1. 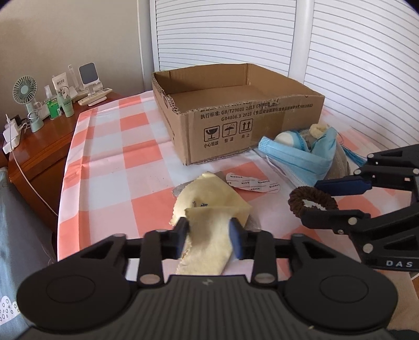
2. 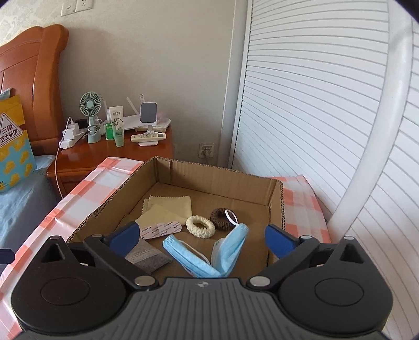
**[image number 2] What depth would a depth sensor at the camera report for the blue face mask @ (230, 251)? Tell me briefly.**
8.7 inches, roughly.

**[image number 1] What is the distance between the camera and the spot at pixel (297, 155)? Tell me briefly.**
Estimated at 7.7 inches.

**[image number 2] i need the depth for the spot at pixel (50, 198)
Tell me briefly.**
Around 22.3 inches.

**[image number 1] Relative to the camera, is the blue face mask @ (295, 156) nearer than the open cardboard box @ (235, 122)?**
Yes

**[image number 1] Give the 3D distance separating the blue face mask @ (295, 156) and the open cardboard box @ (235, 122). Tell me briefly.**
Around 3.3 inches, point to point.

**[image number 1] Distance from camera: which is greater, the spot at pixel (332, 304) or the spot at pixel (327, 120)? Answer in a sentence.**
The spot at pixel (327, 120) lies farther out.

